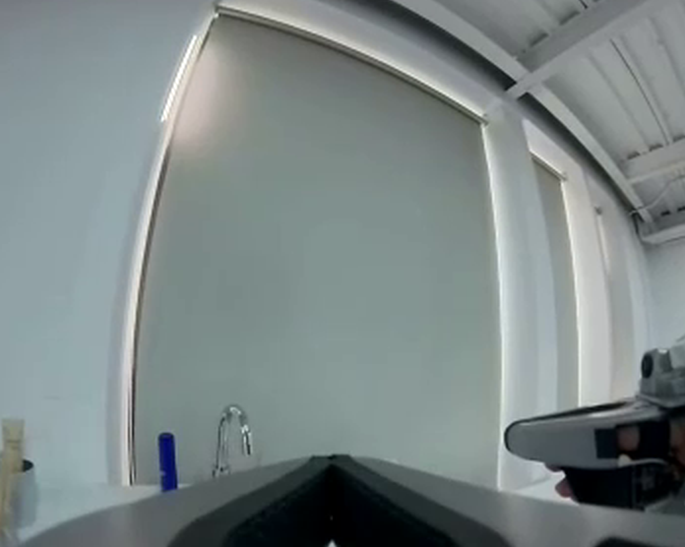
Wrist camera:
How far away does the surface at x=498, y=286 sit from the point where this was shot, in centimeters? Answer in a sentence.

In this image, the depth of the surface at x=498, y=286 is roughly 136.0 cm.

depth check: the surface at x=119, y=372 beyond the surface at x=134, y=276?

No

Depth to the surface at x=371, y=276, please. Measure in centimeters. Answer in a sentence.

The image puts the surface at x=371, y=276 at a depth of 101.8 cm.

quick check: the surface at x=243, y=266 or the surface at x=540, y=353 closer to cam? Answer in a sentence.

Of the surface at x=243, y=266 and the surface at x=540, y=353, the camera is closer to the surface at x=243, y=266.

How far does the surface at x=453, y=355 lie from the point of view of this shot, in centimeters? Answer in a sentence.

The scene depth at the surface at x=453, y=355 is 111.9 cm.

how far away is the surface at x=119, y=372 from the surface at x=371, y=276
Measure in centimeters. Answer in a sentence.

The estimated distance from the surface at x=119, y=372 to the surface at x=371, y=276 is 79.4 cm.

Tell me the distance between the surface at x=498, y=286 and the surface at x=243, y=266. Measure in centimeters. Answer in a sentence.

As the crow flies, the surface at x=498, y=286 to the surface at x=243, y=266 is 117.1 cm.

